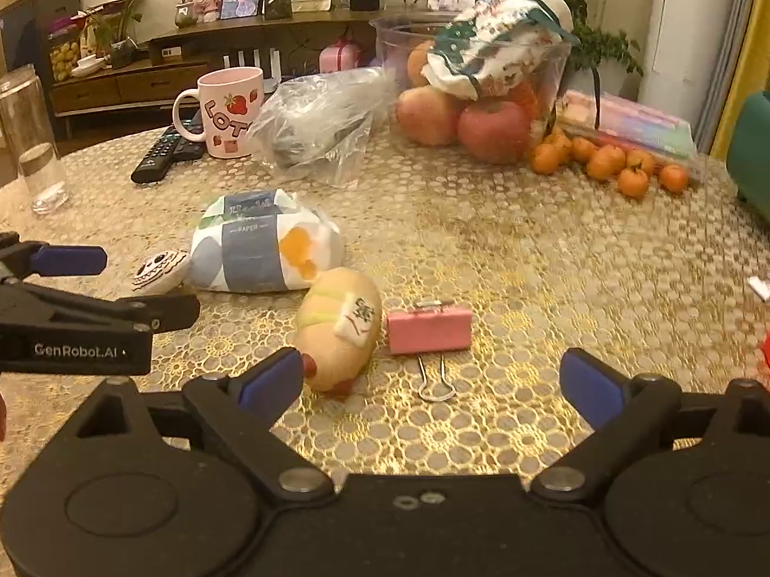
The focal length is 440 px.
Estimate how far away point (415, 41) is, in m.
0.443
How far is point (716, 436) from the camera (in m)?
0.062
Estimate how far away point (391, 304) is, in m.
0.303
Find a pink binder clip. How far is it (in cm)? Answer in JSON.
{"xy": [430, 331], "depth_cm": 26.0}
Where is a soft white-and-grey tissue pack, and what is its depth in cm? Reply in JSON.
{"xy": [262, 248], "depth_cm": 28.8}
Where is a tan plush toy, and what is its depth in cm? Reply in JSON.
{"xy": [339, 337], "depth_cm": 22.3}
